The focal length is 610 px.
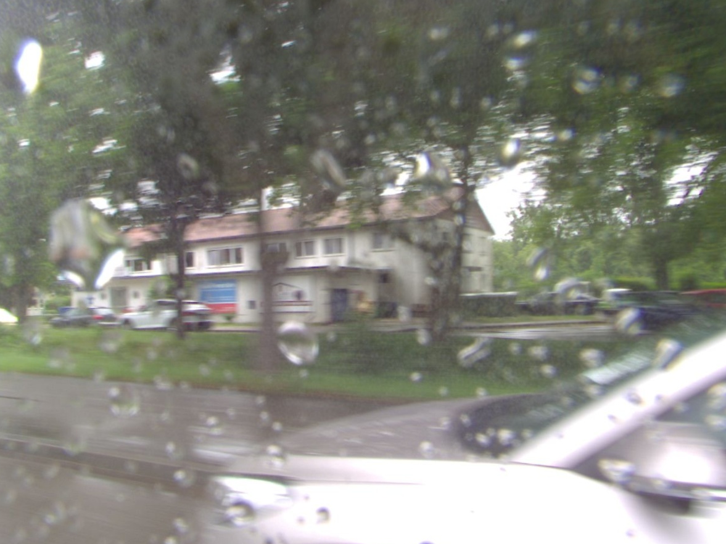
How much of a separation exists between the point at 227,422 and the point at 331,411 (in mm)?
1464

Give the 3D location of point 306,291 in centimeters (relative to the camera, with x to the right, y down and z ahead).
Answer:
(-327, 104, 3450)

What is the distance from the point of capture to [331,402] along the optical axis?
845 centimetres

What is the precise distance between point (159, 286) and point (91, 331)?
1289cm

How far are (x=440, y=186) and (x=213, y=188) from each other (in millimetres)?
14645

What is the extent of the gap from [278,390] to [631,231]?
124ft

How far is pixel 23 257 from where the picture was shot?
26.2 metres

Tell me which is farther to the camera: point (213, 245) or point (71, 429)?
point (213, 245)

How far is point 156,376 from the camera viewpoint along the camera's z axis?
1058 centimetres

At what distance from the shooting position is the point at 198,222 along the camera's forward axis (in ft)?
44.9

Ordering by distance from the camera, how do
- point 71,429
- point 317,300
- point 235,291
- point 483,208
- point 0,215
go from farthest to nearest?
point 483,208
point 235,291
point 317,300
point 0,215
point 71,429

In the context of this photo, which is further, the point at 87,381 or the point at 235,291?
the point at 235,291

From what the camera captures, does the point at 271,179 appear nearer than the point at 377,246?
Yes

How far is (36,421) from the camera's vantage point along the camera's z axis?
7112 millimetres

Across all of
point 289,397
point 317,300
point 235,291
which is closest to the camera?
point 289,397

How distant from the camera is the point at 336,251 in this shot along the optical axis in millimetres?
43177

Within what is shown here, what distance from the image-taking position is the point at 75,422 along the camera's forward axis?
275 inches

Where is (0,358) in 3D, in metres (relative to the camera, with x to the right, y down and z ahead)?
(-8.59, 1.95, 13.35)

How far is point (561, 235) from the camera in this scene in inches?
1930

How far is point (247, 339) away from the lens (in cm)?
1924

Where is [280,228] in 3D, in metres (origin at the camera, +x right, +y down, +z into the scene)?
(-6.25, -3.14, 45.16)

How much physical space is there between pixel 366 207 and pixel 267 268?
26696 millimetres

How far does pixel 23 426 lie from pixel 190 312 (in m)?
18.3
